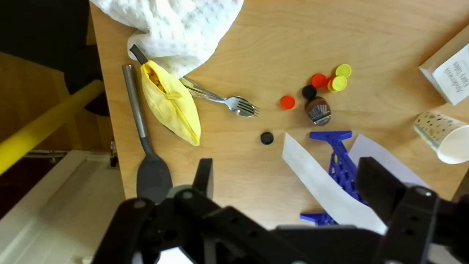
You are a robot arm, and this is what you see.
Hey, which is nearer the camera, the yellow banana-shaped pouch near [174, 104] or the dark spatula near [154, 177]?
yellow banana-shaped pouch
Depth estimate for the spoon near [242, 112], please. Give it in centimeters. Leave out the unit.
60
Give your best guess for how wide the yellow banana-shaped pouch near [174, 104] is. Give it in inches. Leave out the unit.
4
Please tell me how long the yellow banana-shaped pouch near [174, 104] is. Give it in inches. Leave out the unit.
8
